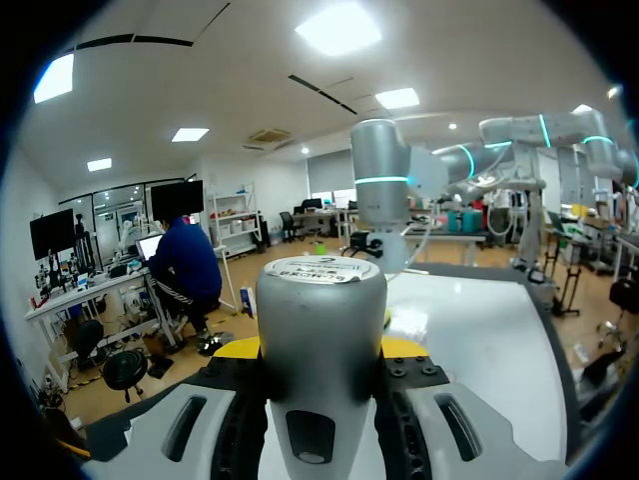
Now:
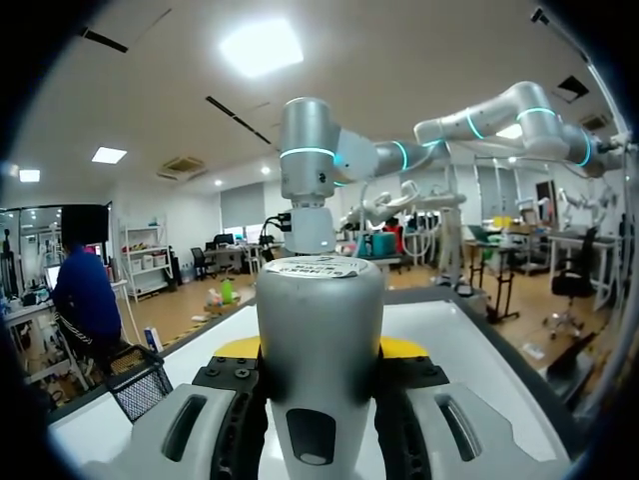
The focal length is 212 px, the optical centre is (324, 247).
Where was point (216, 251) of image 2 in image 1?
[304, 215]
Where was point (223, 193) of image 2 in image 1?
[310, 160]
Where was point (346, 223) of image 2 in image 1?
[439, 198]
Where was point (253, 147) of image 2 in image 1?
[339, 117]
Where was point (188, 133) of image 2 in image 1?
[273, 108]
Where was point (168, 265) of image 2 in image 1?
[257, 229]
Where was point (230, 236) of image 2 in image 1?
[318, 201]
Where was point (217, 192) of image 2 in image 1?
[304, 159]
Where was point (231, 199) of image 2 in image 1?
[318, 165]
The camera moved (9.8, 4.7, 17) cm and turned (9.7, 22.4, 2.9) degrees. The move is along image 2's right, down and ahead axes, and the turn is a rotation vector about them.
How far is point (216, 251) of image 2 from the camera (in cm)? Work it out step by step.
Match in image 1: (304, 215)
Lens distortion: too large to triangulate
Depth by eye: about 502.8 cm
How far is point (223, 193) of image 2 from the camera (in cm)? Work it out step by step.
Match in image 1: (310, 160)
Lens distortion: too large to triangulate
Depth by eye: about 532.6 cm
